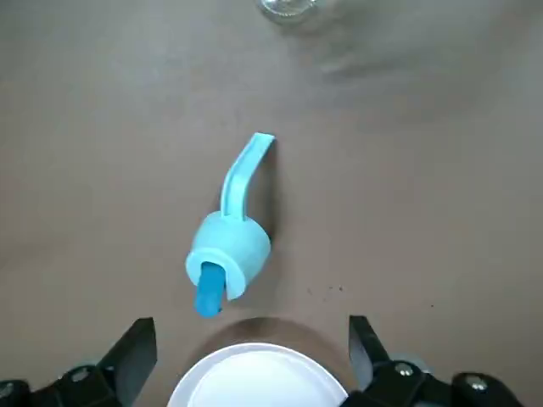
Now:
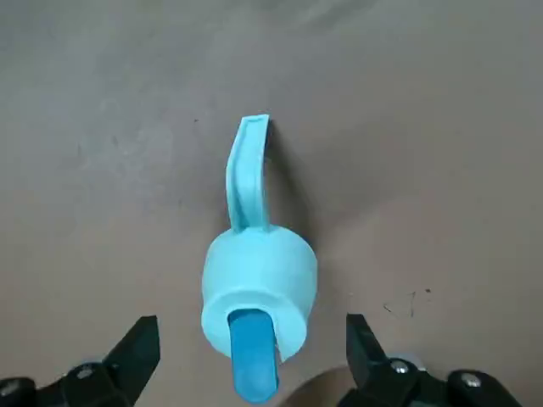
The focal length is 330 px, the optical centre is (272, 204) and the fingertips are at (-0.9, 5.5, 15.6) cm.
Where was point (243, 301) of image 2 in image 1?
[212, 258]
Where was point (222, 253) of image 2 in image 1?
[208, 225]
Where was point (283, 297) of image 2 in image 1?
[235, 263]
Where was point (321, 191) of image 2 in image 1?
[294, 200]
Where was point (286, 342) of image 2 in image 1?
[232, 290]
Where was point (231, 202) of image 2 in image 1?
[223, 194]
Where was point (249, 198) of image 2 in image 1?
[236, 195]
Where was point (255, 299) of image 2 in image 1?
[219, 259]
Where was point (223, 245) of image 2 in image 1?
[211, 220]
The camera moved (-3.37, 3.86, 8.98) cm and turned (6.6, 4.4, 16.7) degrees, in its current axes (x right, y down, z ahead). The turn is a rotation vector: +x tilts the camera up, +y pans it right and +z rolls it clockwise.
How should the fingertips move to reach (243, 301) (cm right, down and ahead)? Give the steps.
In image 1: (212, 258)
Lens distortion: small
Without the rotation = (212, 258) rotated by (-6.6, -4.4, -16.7) degrees = (208, 318)
Shift in x = 208 - 243 = -35 px
Pixels from centre = 208 - 272 = -64 px
Depth = (focal length · move right - pixels from centre · move ahead) / shift = (330 · (-3.37) - (-64) · 8.98) / (-35) = (-1112.1 - (-574.72)) / (-35) = -537.38 / (-35) = 15.4 cm
Right of the camera = (x - centre x) · depth / focal length = (243 - 272) · 15.4 / 330 = -1.4 cm
Down from the camera = (y - centre y) · depth / focal length = (301 - 204) · 15.4 / 330 = 4.5 cm
From the fingertips = (right, down, depth) - fingertips = (-1.4, 4.5, 15.4) - (-0.9, 5.5, 15.6) = (-0.5, -1.0, -0.2) cm
If I closed now, would that point be between the fingertips? yes
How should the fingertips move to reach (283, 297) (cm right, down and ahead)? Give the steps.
In image 1: (235, 263)
Lens distortion: small
Without the rotation = (235, 263) rotated by (-6.6, -4.4, -16.7) degrees = (233, 316)
Shift in x = 233 - 283 = -50 px
Pixels from centre = 233 - 272 = -39 px
Depth = (focal length · move right - pixels from centre · move ahead) / shift = (330 · (-3.37) - (-39) · 8.98) / (-50) = (-1112.1 - (-350.22)) / (-50) = -761.88 / (-50) = 15.2 cm
Right of the camera = (x - centre x) · depth / focal length = (283 - 272) · 15.2 / 330 = 0.5 cm
Down from the camera = (y - centre y) · depth / focal length = (297 - 204) · 15.2 / 330 = 4.3 cm
From the fingertips = (right, down, depth) - fingertips = (0.5, 4.3, 15.2) - (-0.9, 5.5, 15.6) = (1.4, -1.2, -0.4) cm
If I closed now, would that point be between the fingertips? maybe
